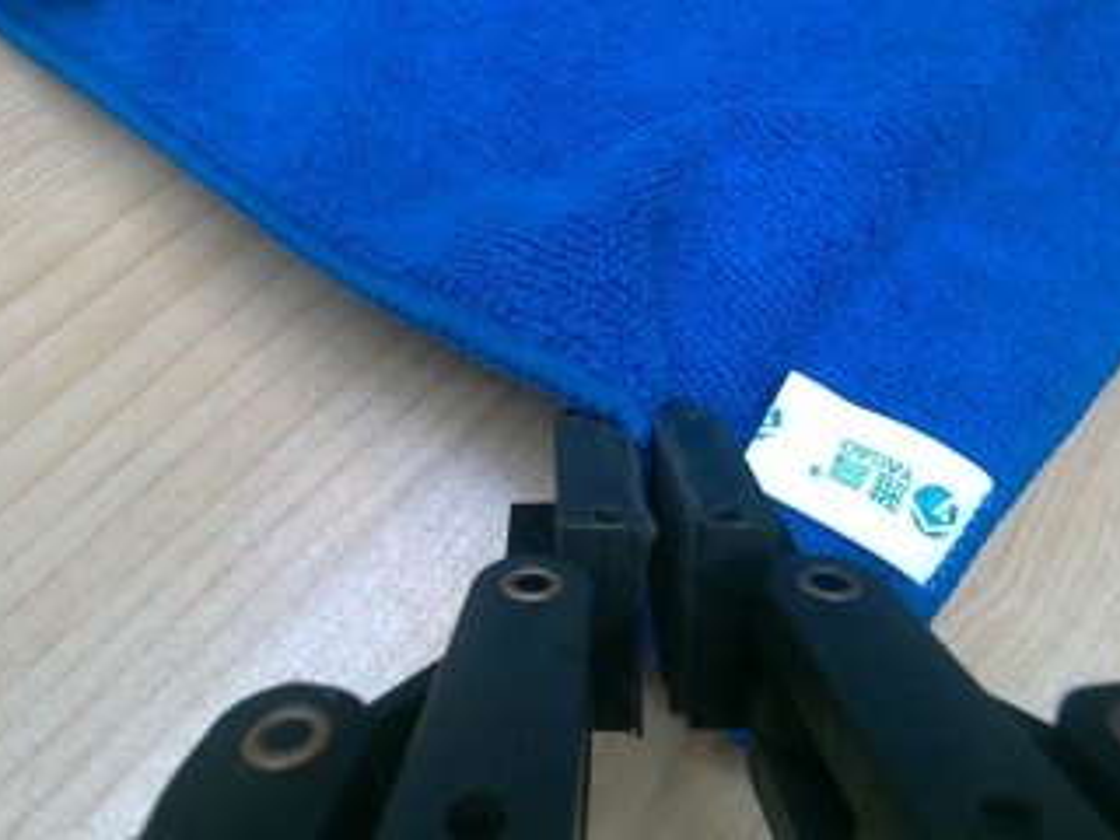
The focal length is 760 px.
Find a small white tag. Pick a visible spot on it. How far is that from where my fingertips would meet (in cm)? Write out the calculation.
Where the fingertips would meet: pixel (618, 470), depth: about 11.4 cm
Small white tag: pixel (845, 463), depth: about 10.3 cm
Forward = object depth - fingertip depth = 10.3 - 11.4 = -1.1 cm
Right of the fingertips: about 3.0 cm
Down from the fingertips: about -0.2 cm
Total distance = sqrt(forward^2 + right^2 + down^2) = sqrt((-1.1)^2 + 3.0^2 + (-0.2)^2) = 3.2 cm
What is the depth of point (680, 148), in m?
0.12
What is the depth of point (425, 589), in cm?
11.4
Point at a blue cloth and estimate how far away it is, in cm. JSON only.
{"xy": [684, 201], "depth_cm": 11.8}
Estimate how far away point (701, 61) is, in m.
0.14
